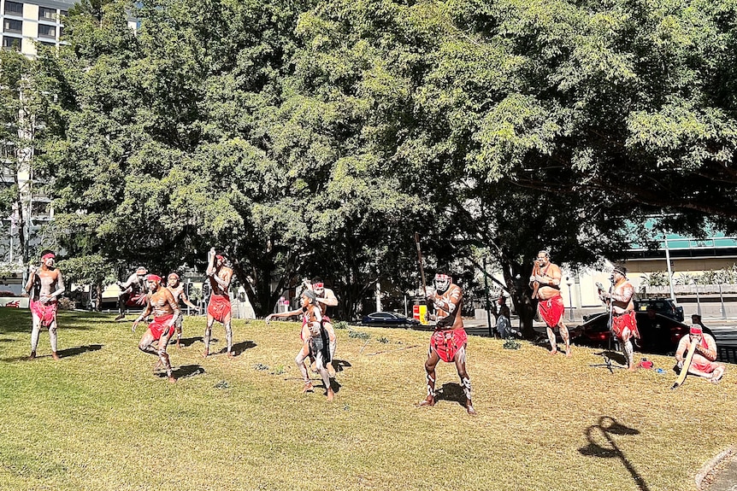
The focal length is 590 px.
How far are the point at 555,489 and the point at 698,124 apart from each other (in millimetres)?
7989

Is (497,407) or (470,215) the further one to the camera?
(470,215)

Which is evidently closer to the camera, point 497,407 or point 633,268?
point 497,407

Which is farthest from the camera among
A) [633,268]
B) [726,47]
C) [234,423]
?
[633,268]

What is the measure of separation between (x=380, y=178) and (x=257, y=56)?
27.2 ft

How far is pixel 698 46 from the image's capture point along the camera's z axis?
38.9ft

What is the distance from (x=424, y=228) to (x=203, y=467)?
20496 millimetres

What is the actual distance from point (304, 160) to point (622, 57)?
12.5m

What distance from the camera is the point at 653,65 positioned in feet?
40.0

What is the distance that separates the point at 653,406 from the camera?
34.4 feet

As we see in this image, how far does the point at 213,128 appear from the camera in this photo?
22.4 m

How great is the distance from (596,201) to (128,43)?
2116 cm

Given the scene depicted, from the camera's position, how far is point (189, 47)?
23719mm

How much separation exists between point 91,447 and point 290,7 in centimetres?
2184

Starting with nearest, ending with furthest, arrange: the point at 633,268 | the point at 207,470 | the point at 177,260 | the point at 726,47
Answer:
1. the point at 207,470
2. the point at 726,47
3. the point at 177,260
4. the point at 633,268

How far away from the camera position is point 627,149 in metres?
13.0

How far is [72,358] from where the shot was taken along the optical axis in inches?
503

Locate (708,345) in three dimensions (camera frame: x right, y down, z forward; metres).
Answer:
(6.90, 2.03, 11.89)

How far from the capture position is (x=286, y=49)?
24.4 m

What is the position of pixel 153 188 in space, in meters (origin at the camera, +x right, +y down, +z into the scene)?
(-7.79, -2.07, 21.22)

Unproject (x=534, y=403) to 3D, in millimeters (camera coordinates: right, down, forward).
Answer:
(3009, 2862, 10602)

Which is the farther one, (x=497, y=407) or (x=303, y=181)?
(x=303, y=181)

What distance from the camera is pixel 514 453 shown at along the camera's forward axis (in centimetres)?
814
